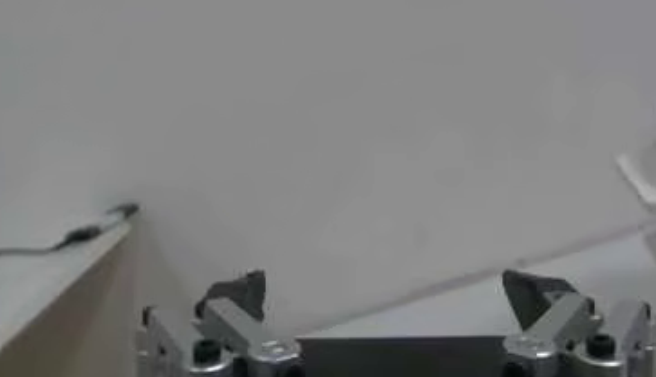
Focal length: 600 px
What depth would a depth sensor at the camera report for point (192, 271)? 759 millimetres
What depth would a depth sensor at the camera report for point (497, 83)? 647 millimetres
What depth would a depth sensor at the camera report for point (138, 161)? 724 millimetres
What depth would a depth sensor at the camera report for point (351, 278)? 738 millimetres
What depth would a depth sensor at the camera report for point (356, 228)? 717 millimetres
